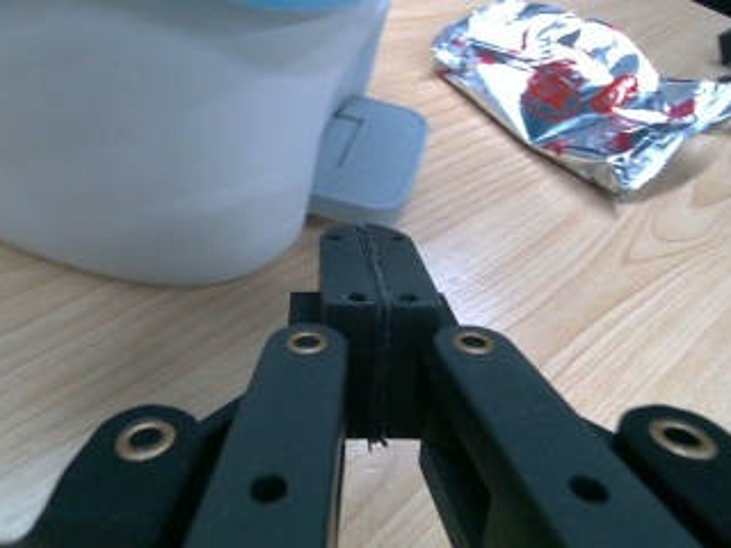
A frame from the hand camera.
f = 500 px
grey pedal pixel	(368,158)
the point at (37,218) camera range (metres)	0.15
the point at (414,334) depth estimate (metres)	0.08
